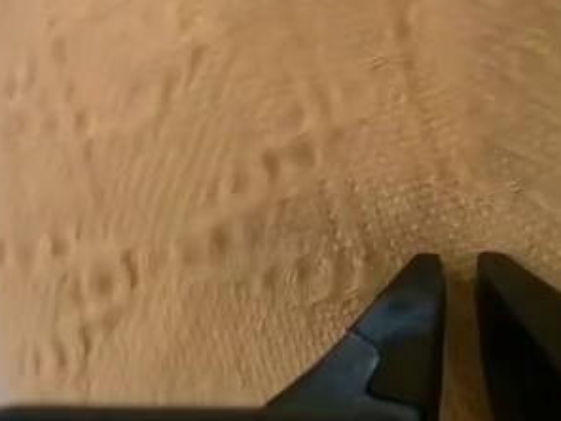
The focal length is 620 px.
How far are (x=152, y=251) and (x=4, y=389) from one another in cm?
4.7

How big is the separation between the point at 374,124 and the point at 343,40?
0.055 ft

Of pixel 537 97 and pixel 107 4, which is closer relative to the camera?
pixel 537 97

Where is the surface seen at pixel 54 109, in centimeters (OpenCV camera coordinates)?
(-4.3, -2.0, 13.0)

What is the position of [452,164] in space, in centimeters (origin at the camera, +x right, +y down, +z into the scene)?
(3.1, -0.8, 10.6)

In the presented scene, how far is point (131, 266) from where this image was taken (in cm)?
12.4

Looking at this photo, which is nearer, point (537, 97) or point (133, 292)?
point (537, 97)

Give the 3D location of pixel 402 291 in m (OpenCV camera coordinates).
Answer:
(0.017, 0.011, 0.086)

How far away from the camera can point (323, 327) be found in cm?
11.5

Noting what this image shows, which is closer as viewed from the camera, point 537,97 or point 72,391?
point 537,97

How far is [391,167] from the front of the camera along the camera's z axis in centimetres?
11.0

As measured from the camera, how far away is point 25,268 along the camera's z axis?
13.1 centimetres

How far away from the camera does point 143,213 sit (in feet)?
0.404

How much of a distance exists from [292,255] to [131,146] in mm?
37

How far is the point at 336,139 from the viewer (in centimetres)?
11.3

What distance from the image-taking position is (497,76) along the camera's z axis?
0.104 m

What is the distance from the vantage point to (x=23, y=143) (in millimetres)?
132

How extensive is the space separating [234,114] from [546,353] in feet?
0.238

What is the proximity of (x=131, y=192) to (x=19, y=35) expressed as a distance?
4.1cm

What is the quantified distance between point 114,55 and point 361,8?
4.9 centimetres

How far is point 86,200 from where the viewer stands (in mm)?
127
